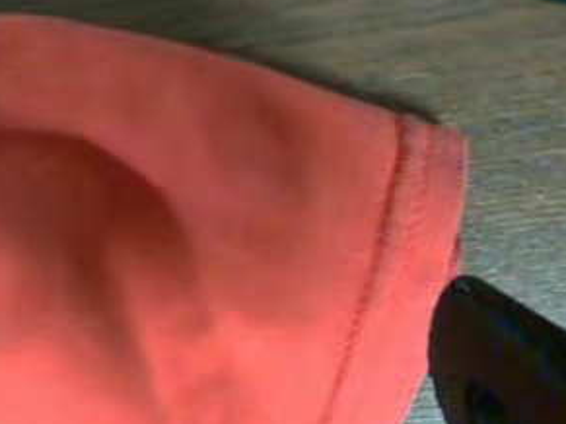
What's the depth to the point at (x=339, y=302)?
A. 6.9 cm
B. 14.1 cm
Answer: B
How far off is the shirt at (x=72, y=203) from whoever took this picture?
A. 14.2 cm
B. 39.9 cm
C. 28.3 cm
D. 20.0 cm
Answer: A
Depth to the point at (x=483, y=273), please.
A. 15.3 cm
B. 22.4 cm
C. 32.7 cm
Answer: A
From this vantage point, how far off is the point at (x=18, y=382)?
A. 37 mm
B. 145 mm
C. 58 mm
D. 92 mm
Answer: B
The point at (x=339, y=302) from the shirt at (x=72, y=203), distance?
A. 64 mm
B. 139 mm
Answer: A
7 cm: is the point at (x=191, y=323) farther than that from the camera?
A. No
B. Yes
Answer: B
